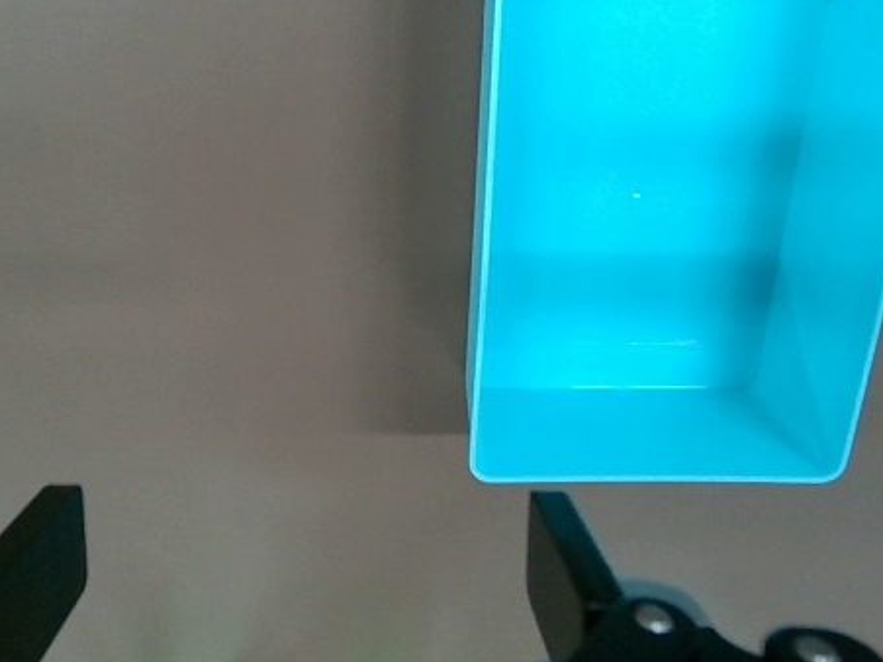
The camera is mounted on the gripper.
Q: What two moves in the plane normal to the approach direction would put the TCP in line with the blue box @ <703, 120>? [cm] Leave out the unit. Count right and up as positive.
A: +24.0, +9.4
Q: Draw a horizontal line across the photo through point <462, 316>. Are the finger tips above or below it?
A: below
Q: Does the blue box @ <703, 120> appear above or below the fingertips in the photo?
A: above
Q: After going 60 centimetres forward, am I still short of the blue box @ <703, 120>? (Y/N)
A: N
